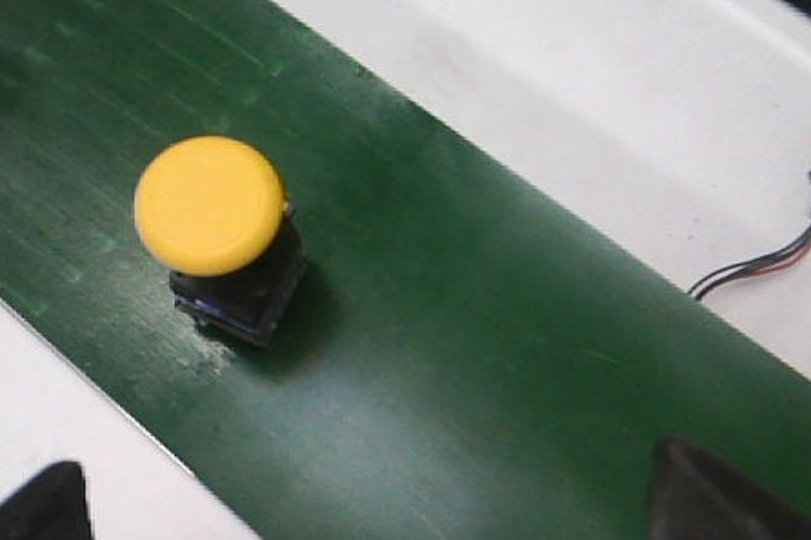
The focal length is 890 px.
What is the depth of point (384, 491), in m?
0.274
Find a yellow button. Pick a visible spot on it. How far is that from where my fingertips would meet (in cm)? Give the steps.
Where the fingertips would meet: at (385, 521), depth ≈ 11.7 cm
Yellow button: at (211, 197), depth ≈ 22.6 cm
Forward = object depth - fingertip depth = 22.6 - 11.7 = 10.9 cm
Right of the fingertips ≈ -4.1 cm
Down from the fingertips ≈ -5.2 cm
Total distance = √(forward² + right² + down²) = √(10.9² + (-4.1)² + (-5.2)²) = 12.8 cm
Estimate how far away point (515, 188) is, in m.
0.304
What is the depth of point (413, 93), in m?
0.392
